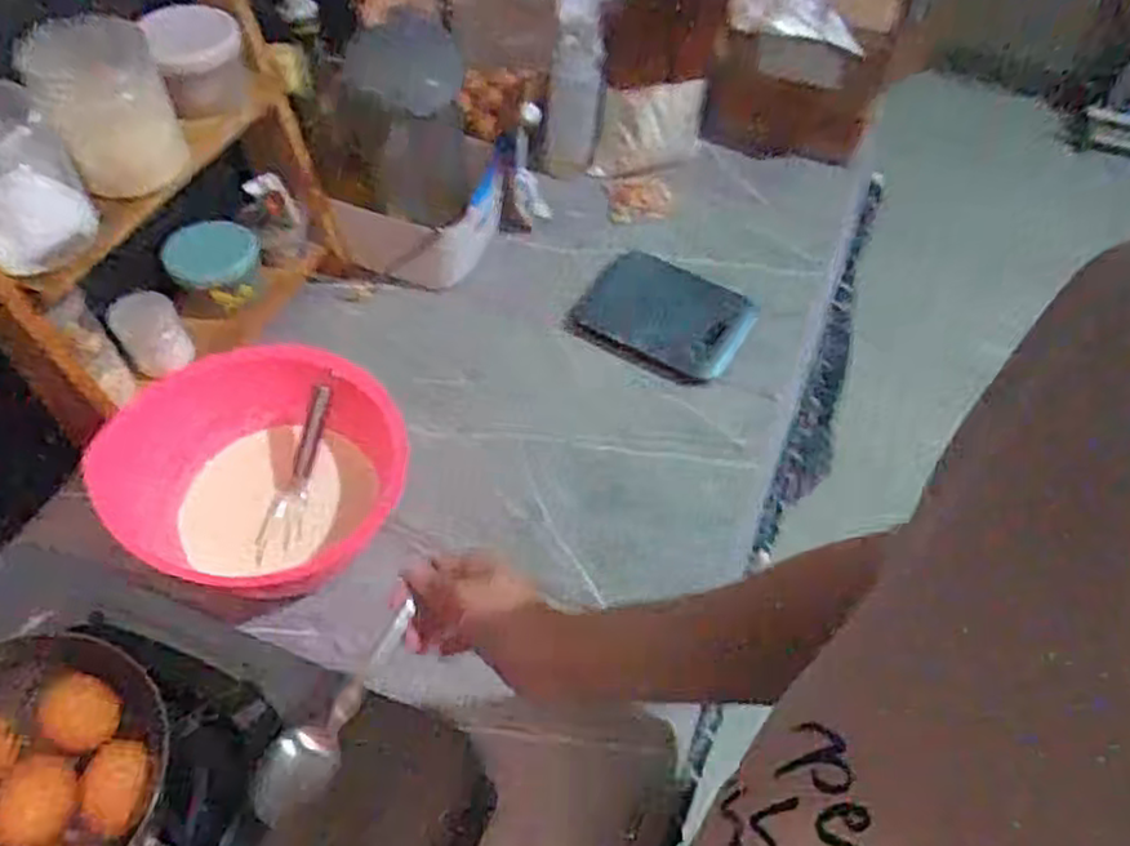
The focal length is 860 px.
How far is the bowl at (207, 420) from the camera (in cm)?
76.3
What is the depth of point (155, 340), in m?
0.78
